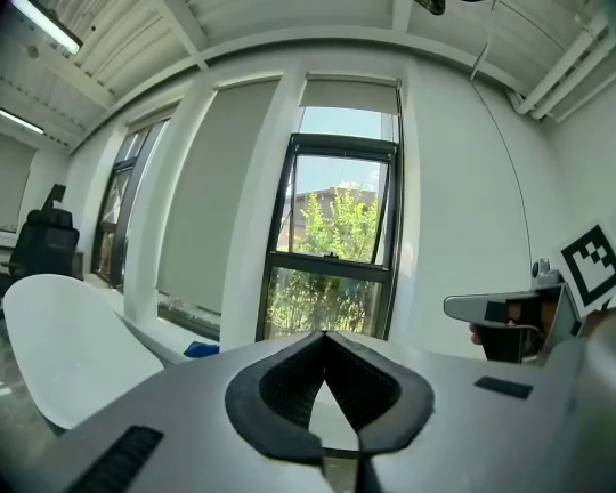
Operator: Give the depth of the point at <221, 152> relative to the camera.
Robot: approximately 110.7 cm
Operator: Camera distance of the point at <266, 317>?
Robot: approximately 111.5 cm
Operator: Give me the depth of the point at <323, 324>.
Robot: approximately 108.5 cm
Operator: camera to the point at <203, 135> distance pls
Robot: approximately 117.6 cm
